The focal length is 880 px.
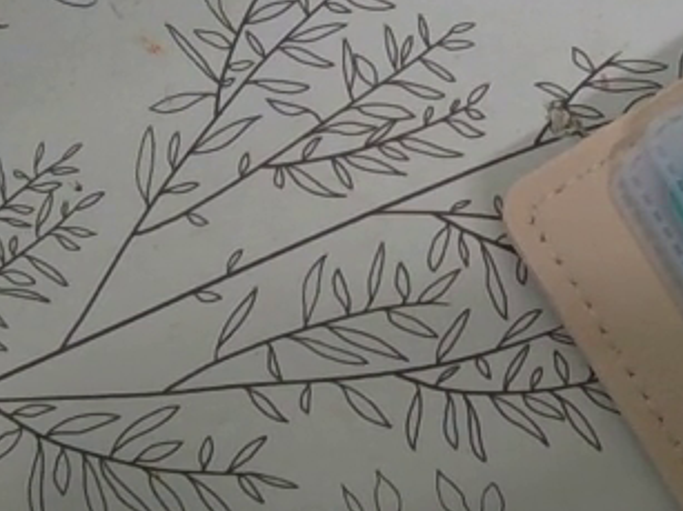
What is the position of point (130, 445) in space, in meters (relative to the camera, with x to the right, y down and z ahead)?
(-0.025, 0.023, 0.108)

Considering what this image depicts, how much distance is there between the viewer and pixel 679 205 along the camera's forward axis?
0.324 feet

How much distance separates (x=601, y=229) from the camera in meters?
0.102

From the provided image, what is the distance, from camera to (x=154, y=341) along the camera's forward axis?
0.108 m

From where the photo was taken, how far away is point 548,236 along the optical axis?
10.3 cm

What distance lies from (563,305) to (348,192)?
0.029 metres

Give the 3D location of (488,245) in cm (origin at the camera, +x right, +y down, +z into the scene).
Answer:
(1.8, -0.1, 10.4)

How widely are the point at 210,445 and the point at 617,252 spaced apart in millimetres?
53

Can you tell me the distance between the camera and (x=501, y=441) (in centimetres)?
10.3

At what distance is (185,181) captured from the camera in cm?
10.8

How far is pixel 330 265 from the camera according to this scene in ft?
0.348

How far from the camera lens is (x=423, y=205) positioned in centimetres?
10.5

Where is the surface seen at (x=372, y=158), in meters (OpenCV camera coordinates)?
(0.004, -0.012, 0.106)

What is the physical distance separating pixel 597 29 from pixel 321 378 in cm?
5.4

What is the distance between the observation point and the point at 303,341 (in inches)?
4.17

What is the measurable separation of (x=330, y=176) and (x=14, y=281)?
4.1cm

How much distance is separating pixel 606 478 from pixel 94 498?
2.38 inches

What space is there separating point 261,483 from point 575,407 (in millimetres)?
38
